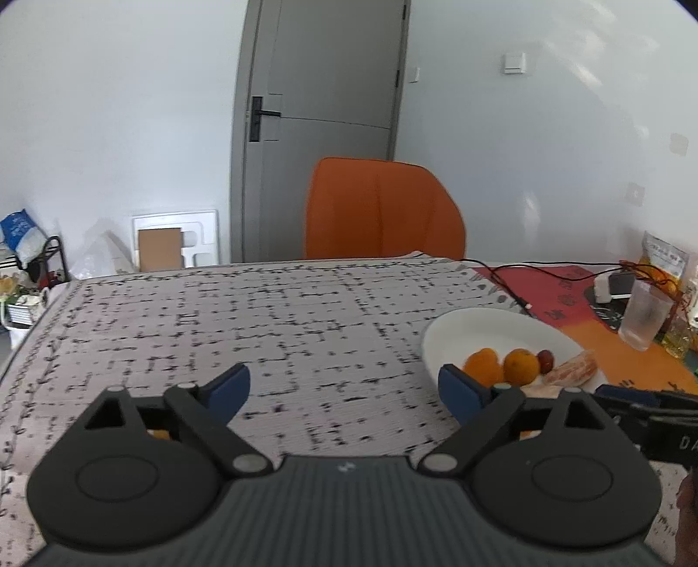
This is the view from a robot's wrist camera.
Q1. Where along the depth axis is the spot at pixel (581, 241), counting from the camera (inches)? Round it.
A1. 30 in

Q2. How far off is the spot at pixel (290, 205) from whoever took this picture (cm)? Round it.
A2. 166 cm

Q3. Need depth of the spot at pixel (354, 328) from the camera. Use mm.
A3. 357 mm

